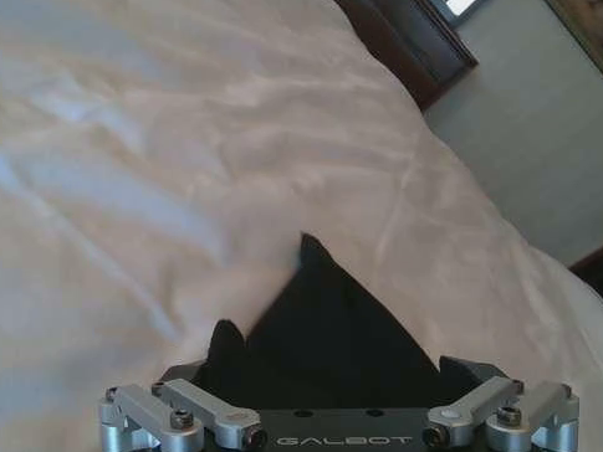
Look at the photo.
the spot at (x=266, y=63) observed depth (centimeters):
58.9
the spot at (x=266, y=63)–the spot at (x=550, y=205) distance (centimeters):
327.5
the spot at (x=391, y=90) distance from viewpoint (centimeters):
117.7
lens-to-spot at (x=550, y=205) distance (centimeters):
335.8
